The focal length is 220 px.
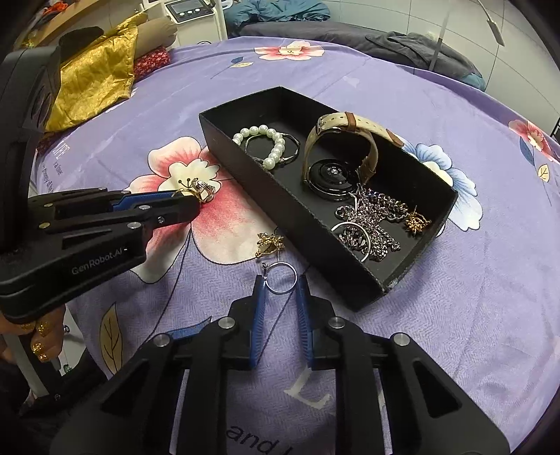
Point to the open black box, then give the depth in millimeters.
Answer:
(298,224), 115 millimeters

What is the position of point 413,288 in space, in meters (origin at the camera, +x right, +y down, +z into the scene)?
(0.083, 0.038, 0.110)

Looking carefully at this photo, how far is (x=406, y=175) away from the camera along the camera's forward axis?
13.0 centimetres

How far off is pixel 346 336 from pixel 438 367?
0.038 meters

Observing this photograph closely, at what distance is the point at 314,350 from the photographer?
67 mm

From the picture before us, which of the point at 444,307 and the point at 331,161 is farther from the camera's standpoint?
the point at 331,161

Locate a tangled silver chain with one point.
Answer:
(370, 221)

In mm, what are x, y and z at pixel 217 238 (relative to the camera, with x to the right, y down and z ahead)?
(-42, 8, 143)

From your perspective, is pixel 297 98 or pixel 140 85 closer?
pixel 297 98

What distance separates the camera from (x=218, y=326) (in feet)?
0.246

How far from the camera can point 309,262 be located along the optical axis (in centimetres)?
12.8

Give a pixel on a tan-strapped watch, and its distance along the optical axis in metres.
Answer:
(335, 168), 0.161 metres

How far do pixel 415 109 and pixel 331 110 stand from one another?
0.610 ft

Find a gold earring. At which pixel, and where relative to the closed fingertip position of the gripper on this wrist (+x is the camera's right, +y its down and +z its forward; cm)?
[268, 243], offset (-0.7, -2.6, 0.5)

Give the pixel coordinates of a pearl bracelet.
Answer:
[271,143]

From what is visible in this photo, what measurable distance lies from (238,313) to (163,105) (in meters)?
0.341

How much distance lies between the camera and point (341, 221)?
145mm

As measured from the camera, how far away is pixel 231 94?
268 millimetres

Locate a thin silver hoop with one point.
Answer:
(281,278)

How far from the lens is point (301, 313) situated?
0.096 meters

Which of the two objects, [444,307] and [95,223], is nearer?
[95,223]

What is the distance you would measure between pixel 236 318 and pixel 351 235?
90 mm

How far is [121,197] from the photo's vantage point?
117mm
